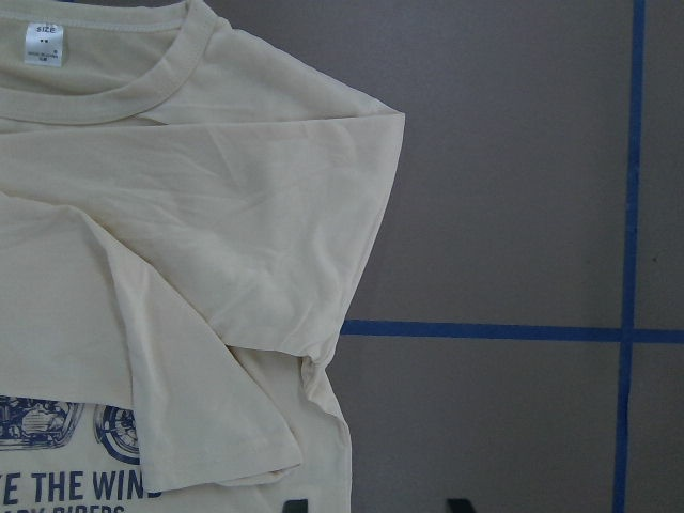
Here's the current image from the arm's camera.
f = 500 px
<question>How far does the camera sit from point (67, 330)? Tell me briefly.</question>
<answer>Close to 29.8 cm.</answer>
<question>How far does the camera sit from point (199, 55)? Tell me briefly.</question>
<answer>Close to 31.7 cm.</answer>
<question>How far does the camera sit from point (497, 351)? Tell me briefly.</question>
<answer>Close to 34.7 cm.</answer>
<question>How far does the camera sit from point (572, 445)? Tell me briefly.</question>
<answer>Close to 35.5 cm.</answer>
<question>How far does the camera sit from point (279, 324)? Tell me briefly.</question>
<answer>Close to 32.0 cm.</answer>
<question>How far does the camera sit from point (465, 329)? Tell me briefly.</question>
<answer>Close to 34.3 cm.</answer>
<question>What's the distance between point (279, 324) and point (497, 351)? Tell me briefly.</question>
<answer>approx 15.3 cm</answer>
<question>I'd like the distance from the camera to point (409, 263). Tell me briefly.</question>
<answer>Maybe 33.8 cm.</answer>
